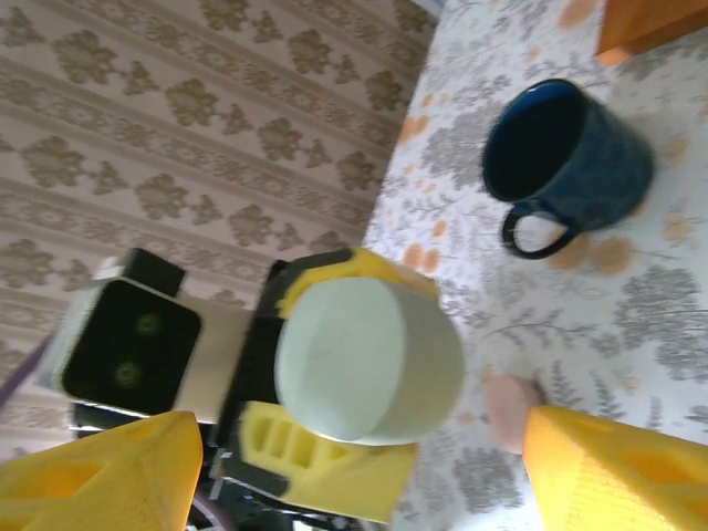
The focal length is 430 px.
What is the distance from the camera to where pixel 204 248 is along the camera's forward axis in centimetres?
65.9

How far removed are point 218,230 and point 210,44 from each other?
0.27 m

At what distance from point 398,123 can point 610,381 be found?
0.57 metres

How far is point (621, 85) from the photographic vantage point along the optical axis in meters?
0.34

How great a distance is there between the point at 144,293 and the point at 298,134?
1.885ft

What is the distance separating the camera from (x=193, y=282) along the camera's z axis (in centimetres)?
66.1

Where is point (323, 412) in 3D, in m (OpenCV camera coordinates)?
(-0.008, 0.035, 0.103)

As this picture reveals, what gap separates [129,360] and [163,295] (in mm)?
25

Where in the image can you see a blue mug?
(564,166)

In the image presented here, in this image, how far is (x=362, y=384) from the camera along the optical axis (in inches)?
3.77

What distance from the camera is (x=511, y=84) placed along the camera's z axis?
463 millimetres

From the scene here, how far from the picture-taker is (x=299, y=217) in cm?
70.9

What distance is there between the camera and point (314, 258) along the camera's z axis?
0.17m

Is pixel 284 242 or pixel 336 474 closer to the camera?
pixel 336 474

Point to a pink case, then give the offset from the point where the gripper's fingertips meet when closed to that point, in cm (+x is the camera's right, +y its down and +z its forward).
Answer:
[509,413], offset (11.4, 7.7, 23.2)

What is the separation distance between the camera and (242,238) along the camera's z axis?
67.9 cm

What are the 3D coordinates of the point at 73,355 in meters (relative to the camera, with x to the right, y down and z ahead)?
(-0.088, 0.028, 0.133)

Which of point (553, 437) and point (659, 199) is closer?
point (553, 437)

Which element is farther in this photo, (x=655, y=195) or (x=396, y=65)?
(x=396, y=65)
